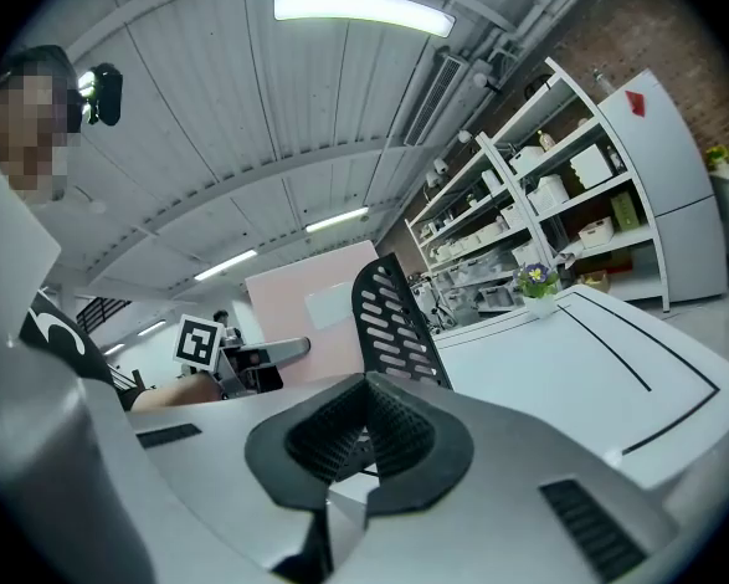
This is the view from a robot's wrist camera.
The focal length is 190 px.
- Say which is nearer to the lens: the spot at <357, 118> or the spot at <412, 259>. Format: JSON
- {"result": "spot at <357, 118>"}
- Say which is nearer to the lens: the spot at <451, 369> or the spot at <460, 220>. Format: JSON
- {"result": "spot at <451, 369>"}
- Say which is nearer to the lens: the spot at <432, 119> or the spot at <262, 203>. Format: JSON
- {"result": "spot at <432, 119>"}
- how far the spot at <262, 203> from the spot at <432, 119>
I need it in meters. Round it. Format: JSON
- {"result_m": 2.7}
